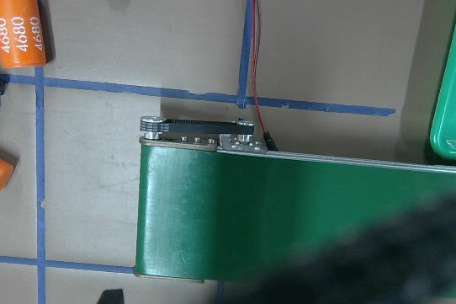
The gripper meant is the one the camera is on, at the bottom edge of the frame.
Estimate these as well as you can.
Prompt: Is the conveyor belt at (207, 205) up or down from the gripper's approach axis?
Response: Down.

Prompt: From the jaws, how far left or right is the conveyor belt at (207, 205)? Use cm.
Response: Left by 1.7 centimetres.

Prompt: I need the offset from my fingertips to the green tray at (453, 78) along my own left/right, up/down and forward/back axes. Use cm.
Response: Right by 25.8 centimetres, up by 11.1 centimetres, forward by 29.1 centimetres.

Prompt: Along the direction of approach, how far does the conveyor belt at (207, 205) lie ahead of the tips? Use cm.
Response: Roughly 26.4 centimetres.

